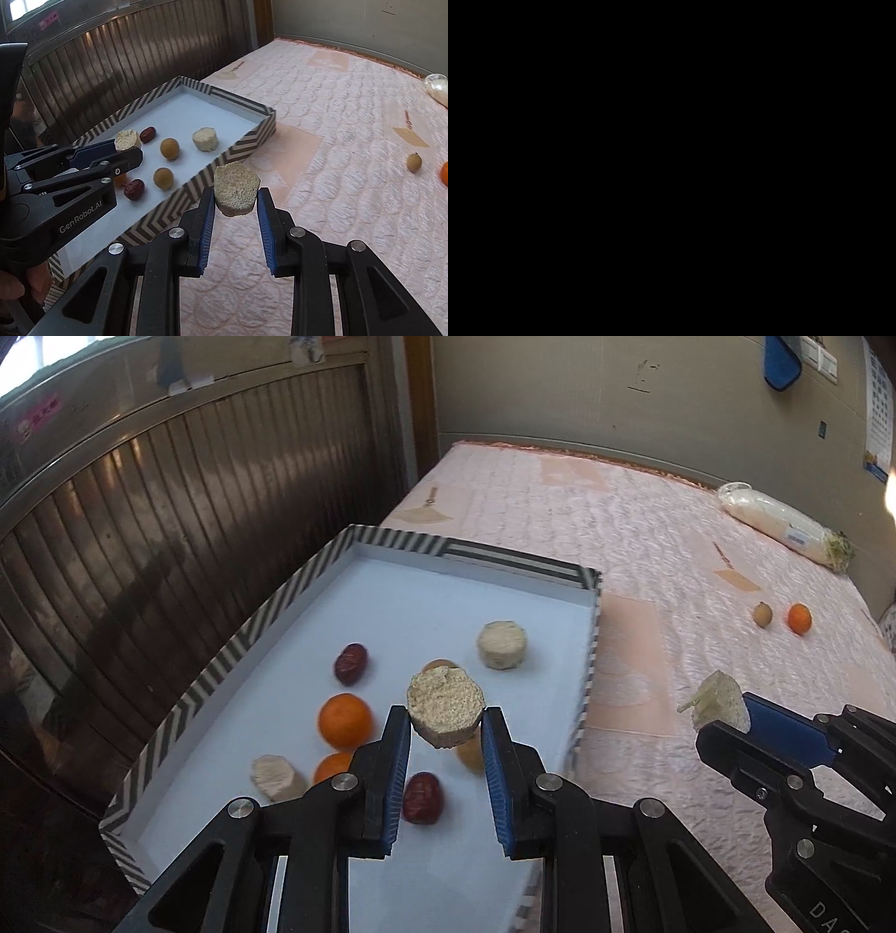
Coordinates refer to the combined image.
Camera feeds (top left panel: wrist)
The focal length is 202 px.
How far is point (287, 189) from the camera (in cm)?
20.3
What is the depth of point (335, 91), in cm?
33.4
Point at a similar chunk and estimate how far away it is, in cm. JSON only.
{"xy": [236, 189], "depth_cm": 11.8}
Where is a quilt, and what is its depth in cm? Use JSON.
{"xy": [345, 120], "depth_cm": 27.1}
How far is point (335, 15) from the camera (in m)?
0.553
